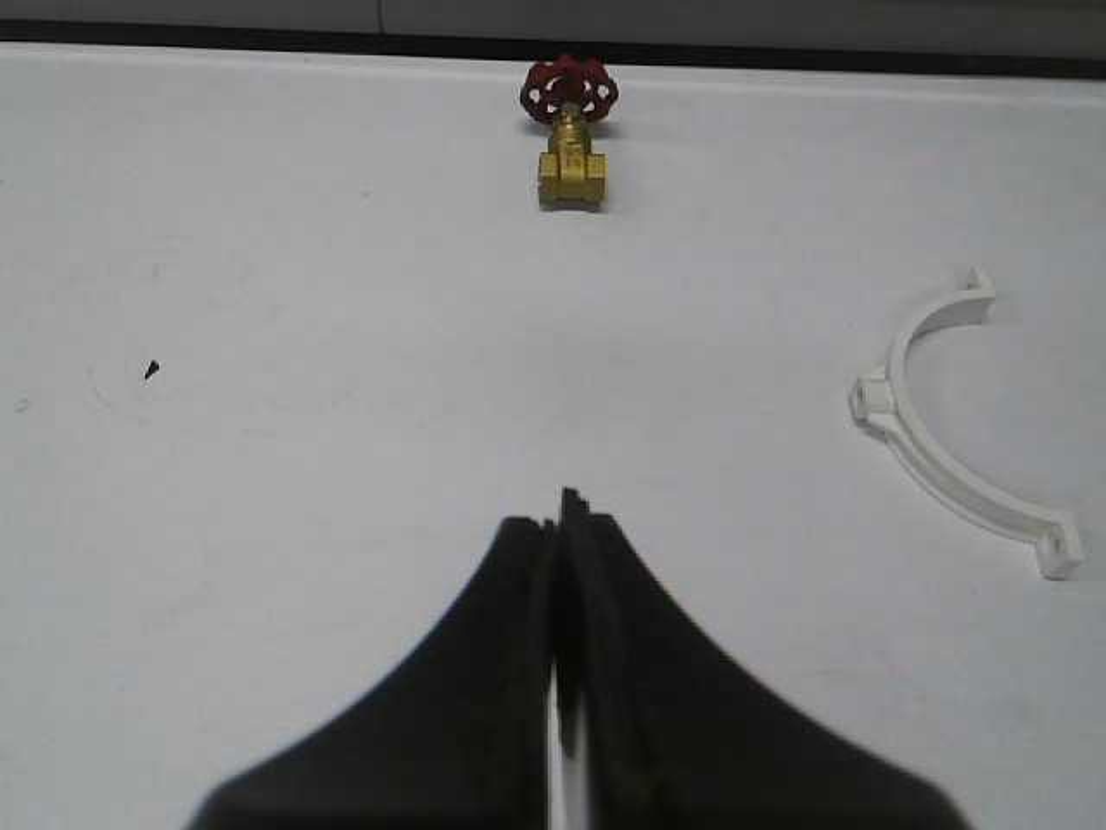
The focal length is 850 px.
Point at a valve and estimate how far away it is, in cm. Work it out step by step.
Position in the image: (571, 94)
Opposite edges: (565, 200), (570, 55)
Size in pixels = √((570 - 565)² + (200 - 55)²) = 145 px
True size ≈ 7.5 cm
Depth = focal length × true size / size in pixels = 850 × 7.5 / 145 = 44.0 cm
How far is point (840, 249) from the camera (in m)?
0.442
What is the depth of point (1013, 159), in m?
0.490
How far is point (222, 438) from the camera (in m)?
0.355
